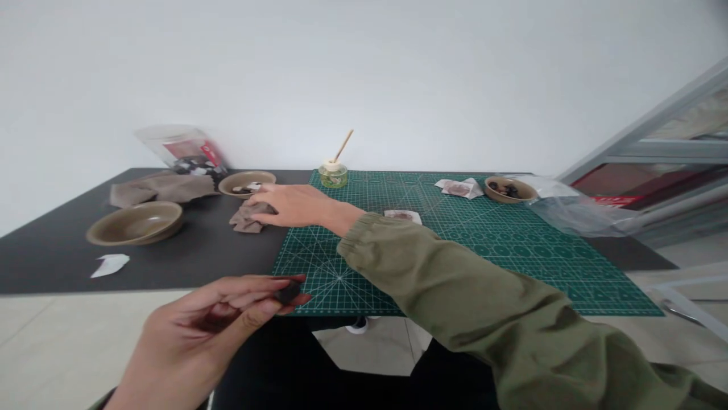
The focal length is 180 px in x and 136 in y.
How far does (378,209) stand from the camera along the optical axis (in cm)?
39.9

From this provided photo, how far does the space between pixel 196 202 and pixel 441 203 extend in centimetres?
55.2

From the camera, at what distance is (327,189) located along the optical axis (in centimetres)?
45.4

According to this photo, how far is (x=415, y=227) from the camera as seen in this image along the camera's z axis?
206 mm

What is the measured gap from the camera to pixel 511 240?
1.140ft

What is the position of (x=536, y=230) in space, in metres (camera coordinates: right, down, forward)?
(0.368, 0.069, 0.372)

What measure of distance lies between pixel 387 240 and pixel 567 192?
549 millimetres

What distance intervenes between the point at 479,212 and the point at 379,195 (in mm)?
234

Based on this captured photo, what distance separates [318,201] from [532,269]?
0.39 meters

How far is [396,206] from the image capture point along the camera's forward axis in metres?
0.41

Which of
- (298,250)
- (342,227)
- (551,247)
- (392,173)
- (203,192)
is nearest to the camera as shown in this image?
(342,227)

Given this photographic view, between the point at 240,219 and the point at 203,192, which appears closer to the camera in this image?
the point at 240,219

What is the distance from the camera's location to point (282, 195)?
0.859 feet

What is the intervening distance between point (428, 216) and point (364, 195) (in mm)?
164

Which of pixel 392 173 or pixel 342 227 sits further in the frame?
pixel 392 173

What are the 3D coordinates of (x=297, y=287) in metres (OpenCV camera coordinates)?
(-0.057, 0.097, 0.159)

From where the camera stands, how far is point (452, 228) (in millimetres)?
368

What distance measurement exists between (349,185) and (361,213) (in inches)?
9.64

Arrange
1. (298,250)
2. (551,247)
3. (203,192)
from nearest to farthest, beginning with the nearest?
1. (298,250)
2. (551,247)
3. (203,192)

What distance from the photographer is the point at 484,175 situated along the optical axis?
54.5cm

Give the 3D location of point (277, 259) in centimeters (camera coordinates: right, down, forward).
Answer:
(-13.9, 11.9, 29.3)

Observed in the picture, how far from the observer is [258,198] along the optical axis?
281 millimetres

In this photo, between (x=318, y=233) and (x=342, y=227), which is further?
(x=318, y=233)
